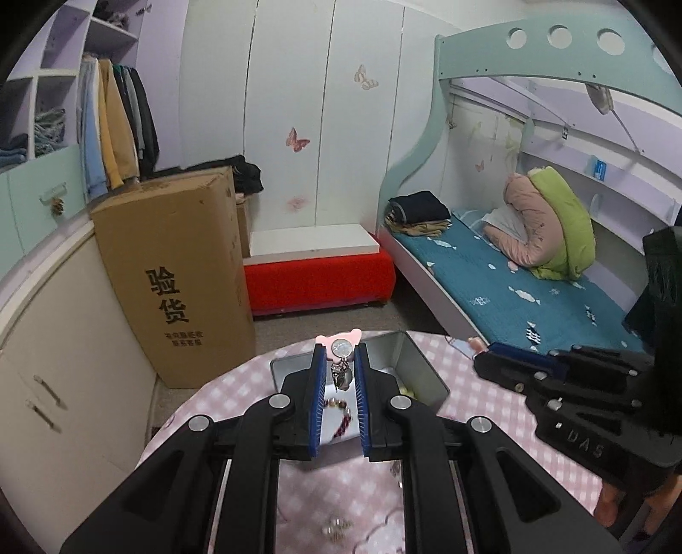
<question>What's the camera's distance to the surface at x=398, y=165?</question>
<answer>56.3 inches</answer>
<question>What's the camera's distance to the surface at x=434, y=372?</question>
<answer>9.1 inches</answer>
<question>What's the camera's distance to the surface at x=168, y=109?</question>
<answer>34.0 inches</answer>
